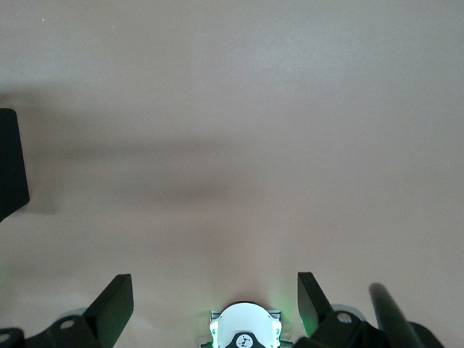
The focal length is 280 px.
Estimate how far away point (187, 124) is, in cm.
61.4
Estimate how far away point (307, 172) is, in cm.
63.4
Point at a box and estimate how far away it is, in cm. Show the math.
Position in the image: (8, 164)
Edge pixels: (14, 111), (14, 212)
Apparent size = 212 − 111 = 101 px
Actual size ≈ 22.6 cm
Distance from the camera = focal length × actual size / apparent size = 280 × 22.6 / 101 = 62.7 cm
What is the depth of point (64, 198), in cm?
67.7
